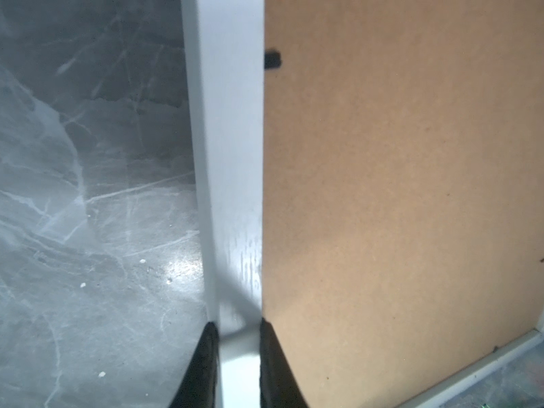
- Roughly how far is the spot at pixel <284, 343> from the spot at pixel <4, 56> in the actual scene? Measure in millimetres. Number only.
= 222
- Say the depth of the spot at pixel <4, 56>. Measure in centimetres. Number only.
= 9.0
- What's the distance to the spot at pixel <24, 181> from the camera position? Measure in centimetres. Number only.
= 10.5
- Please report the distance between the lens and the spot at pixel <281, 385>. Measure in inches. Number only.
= 2.5
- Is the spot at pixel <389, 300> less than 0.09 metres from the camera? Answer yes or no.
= No
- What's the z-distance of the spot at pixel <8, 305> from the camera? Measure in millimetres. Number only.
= 118
